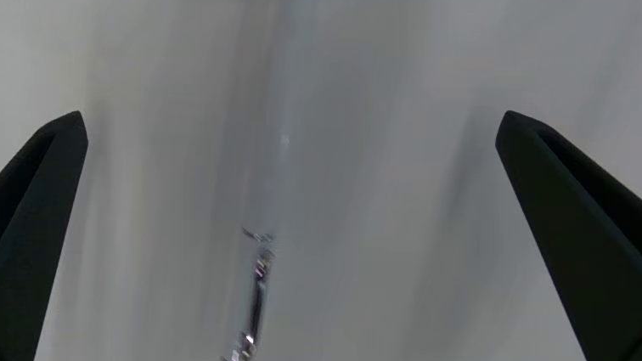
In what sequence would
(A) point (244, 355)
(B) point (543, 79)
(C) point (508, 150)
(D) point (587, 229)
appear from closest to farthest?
(D) point (587, 229) < (C) point (508, 150) < (B) point (543, 79) < (A) point (244, 355)

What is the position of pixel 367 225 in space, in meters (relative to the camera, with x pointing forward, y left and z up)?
(0.164, -0.013, -0.013)

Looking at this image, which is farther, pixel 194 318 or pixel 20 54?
pixel 194 318

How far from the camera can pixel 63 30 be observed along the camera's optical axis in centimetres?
12.7

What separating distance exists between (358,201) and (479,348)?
71 mm

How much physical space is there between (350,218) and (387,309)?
0.117 feet

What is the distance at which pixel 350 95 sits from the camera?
14.7 cm

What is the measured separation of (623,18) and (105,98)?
0.137 metres

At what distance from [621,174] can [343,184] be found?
8.2 cm

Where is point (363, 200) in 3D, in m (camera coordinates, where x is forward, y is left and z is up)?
(0.161, -0.012, -0.006)

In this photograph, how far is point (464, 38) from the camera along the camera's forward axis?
0.478ft

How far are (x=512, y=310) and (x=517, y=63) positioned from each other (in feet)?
0.266

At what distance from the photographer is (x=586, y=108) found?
16.0cm

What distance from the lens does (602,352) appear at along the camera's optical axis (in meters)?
0.094

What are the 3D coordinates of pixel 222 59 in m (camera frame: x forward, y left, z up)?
(0.137, 0.026, 0.031)

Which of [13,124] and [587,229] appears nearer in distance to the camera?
[587,229]

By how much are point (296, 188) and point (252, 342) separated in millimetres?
54

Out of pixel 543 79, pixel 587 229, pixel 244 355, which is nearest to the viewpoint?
pixel 587 229

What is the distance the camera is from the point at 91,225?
0.150m

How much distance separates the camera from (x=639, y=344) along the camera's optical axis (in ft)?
0.279

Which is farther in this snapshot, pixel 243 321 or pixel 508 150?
pixel 243 321

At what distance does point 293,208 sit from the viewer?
0.158 metres

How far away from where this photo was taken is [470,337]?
188mm
